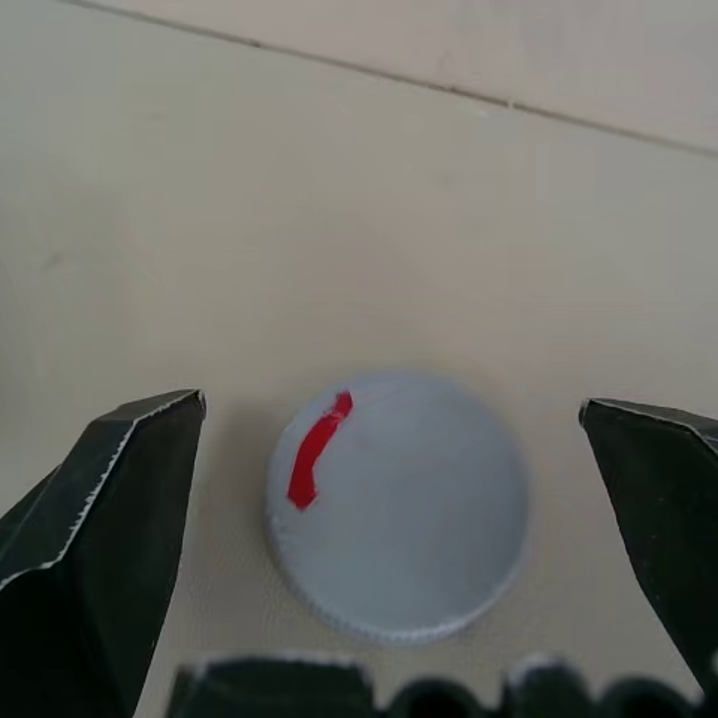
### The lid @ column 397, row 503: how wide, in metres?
About 0.045 metres.

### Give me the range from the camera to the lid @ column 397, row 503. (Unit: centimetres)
9.9 centimetres.

